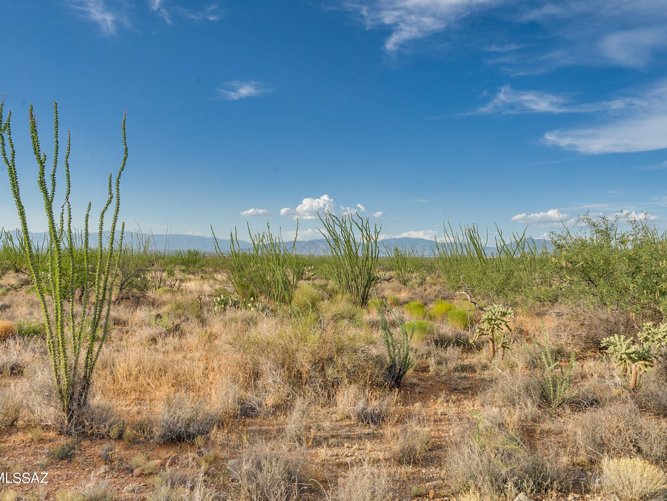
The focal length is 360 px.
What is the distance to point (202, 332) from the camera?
666 cm

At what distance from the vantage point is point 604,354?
5734mm

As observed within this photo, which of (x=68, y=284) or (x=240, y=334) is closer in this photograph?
(x=240, y=334)

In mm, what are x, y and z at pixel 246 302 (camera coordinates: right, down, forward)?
(-2182, 1307, 9093)

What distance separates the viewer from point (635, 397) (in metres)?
4.13

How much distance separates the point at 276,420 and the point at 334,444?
2.53ft

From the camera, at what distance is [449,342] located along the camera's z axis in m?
6.94

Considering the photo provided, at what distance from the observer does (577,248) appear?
21.7ft

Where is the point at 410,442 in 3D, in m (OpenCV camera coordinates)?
(0.67, 1.69, 3.23)

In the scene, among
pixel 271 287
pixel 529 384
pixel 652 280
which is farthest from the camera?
pixel 271 287

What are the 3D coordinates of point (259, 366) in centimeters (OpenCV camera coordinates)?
(-100, 155, 487)

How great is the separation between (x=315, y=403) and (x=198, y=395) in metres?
1.42

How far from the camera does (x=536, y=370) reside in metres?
5.19

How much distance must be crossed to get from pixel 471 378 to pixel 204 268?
47.7 ft

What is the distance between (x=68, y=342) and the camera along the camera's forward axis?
4656mm

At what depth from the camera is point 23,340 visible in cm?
585

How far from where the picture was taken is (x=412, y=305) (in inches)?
362

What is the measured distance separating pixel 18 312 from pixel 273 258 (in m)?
5.89

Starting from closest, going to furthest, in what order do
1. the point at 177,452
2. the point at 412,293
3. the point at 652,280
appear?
the point at 177,452, the point at 652,280, the point at 412,293

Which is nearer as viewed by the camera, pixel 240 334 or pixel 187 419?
pixel 187 419

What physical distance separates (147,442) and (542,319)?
759 cm

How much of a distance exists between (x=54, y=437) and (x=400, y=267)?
1574 cm

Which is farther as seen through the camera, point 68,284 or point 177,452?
point 68,284
